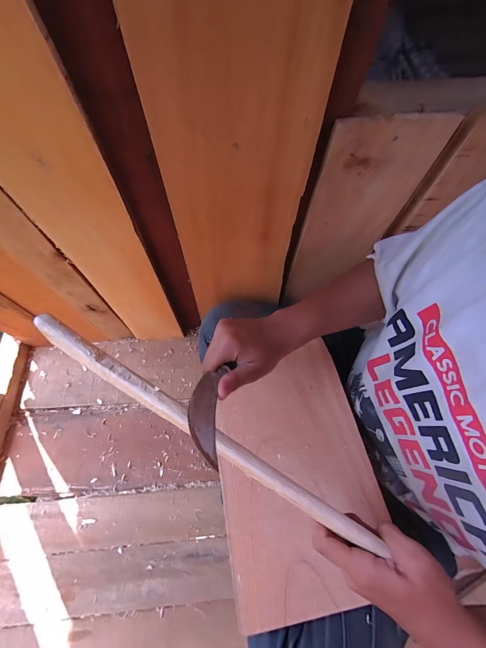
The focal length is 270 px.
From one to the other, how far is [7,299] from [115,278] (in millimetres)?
204

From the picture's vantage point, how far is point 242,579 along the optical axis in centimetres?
31.8

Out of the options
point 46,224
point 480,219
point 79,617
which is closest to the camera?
point 480,219

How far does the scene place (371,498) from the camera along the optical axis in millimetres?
354

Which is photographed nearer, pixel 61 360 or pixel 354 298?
pixel 354 298

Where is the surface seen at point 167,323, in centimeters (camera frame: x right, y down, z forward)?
(-17.1, -0.1, 61.5)

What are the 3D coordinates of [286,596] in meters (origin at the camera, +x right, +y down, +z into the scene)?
(0.050, 0.313, 0.311)

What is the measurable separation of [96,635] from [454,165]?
0.897 m

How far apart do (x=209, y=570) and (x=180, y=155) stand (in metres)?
0.675

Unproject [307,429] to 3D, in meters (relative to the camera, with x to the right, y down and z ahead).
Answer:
(0.093, 0.153, 0.393)

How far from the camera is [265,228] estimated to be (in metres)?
0.379

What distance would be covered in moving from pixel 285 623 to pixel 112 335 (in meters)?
0.594

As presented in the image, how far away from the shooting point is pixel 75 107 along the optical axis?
229 millimetres

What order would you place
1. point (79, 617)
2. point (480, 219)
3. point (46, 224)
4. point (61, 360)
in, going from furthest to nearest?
point (61, 360) → point (79, 617) → point (46, 224) → point (480, 219)

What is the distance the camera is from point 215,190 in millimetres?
326

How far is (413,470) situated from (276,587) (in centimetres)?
21.3

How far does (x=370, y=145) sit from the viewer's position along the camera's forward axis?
0.289 m

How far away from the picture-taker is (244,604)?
307mm

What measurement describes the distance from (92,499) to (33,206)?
1.793 feet

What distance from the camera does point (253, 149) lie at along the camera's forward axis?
0.927 feet

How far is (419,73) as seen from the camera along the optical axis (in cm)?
126.1

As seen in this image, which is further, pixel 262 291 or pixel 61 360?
pixel 61 360

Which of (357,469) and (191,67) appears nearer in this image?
(191,67)
